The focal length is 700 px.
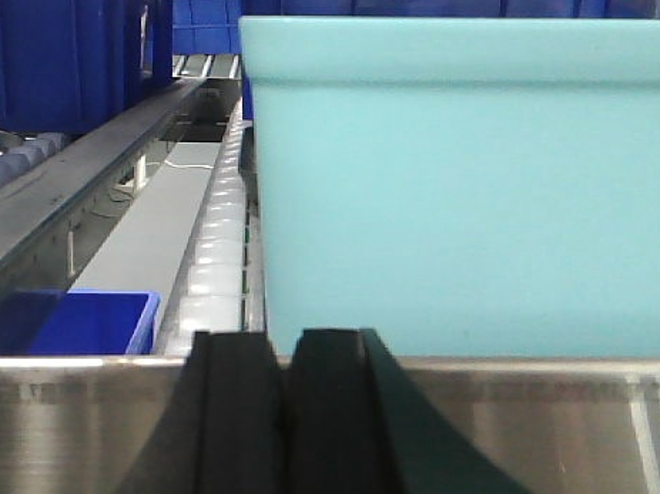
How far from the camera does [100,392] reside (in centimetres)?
20.1

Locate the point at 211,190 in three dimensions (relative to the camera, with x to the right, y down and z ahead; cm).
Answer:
(-8.9, -4.3, 52.6)

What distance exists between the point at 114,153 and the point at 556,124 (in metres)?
0.372

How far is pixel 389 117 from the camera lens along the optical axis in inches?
8.07

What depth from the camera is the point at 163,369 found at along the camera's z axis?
20.3 centimetres

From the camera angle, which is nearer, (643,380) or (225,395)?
(225,395)

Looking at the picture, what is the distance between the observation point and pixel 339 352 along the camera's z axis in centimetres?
11.1

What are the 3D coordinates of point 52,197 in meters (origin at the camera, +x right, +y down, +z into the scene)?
(-0.151, -0.027, 0.374)

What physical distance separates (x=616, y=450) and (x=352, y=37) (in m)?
0.143

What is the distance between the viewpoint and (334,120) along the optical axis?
205mm

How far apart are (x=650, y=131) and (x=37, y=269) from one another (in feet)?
0.876

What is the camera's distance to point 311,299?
0.783 ft

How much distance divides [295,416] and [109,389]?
123 mm

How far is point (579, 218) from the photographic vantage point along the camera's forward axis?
0.742 feet

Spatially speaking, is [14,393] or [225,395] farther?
[14,393]

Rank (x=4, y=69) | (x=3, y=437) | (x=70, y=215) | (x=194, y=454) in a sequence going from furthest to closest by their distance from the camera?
1. (x=4, y=69)
2. (x=70, y=215)
3. (x=3, y=437)
4. (x=194, y=454)

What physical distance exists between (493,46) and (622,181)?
2.50 inches

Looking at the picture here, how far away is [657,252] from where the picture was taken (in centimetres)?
24.0

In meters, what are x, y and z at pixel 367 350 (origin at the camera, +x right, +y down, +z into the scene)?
(0.006, 0.016, 0.111)

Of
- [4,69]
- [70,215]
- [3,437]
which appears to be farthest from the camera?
[4,69]

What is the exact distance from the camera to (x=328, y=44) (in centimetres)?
18.7

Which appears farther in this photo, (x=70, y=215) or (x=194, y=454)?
(x=70, y=215)

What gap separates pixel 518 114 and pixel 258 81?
75 mm
